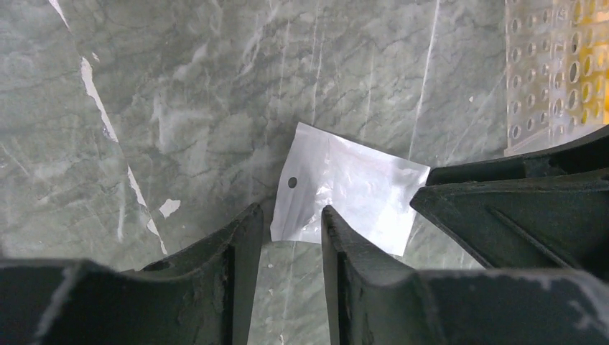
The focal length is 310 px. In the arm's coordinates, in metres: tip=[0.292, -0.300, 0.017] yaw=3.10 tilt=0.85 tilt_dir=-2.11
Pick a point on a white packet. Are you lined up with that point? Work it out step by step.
White packet: at (347, 176)
Spot straight below the gripper: (281, 205)
Error right in the image ≈ 0.040 m
Error up in the image ≈ 0.013 m
Image right, in the arm's axes = (cos(yaw), sin(yaw)) = (cos(3.10), sin(3.10)) = (-0.999, 0.042)
Image up, in the arm's axes = (-sin(yaw), cos(yaw)) = (-0.042, -0.999)
Move = error right × image right + error up × image up = 0.040 × (-0.999, 0.042) + 0.013 × (-0.042, -0.999) = (-0.041, -0.011) m
Goal = tip + move = (0.292, -0.300) + (-0.041, -0.011) = (0.251, -0.311) m
Distance to move = √((-0.041)² + (-0.011)²) = 0.042 m
Lined up (within 0.02 m)? 0.042 ≥ 0.02, so no
